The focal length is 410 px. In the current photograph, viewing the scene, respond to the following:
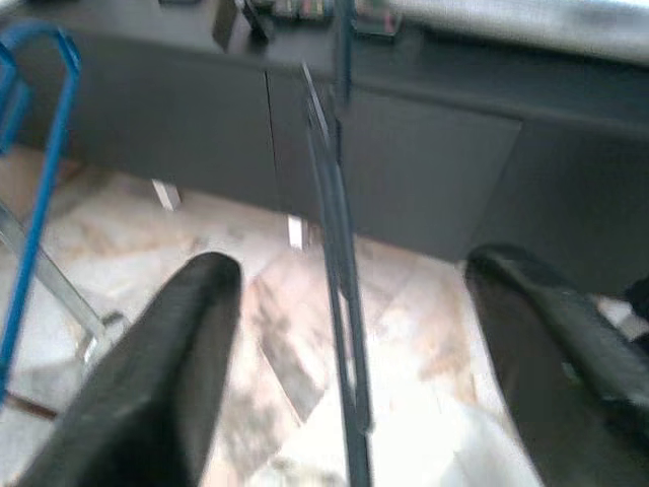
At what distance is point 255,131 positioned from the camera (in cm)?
71.3

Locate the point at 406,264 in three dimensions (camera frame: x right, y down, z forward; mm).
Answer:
(198, 54, 1054)

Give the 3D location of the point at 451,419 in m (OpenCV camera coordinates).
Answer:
(0.248, 0.354, 0.826)

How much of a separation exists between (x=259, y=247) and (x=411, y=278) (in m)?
0.40

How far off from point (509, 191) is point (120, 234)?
967 mm

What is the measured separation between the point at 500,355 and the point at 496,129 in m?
0.55

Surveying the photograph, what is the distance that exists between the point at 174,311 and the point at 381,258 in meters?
1.01

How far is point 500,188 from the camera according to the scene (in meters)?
0.63

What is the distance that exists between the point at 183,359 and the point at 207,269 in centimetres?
2.6

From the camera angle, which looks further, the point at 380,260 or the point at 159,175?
the point at 380,260

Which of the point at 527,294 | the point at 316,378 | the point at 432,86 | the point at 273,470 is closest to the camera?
the point at 527,294

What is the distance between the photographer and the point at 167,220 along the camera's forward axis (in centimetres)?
114.0

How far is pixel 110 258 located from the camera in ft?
3.48

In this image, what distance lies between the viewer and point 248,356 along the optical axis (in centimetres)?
90.3

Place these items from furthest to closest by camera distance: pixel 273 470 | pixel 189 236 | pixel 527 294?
pixel 189 236
pixel 273 470
pixel 527 294

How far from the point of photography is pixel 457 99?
1.817 ft

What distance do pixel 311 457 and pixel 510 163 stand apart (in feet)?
2.06

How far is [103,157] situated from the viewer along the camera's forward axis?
900 millimetres

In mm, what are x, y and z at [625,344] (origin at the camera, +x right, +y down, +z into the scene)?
(45, 15, 62)

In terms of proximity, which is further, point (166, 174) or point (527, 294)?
point (166, 174)

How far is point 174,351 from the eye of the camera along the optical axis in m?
0.06

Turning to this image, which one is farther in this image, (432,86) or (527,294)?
(432,86)

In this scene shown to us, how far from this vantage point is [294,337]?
3.052 ft
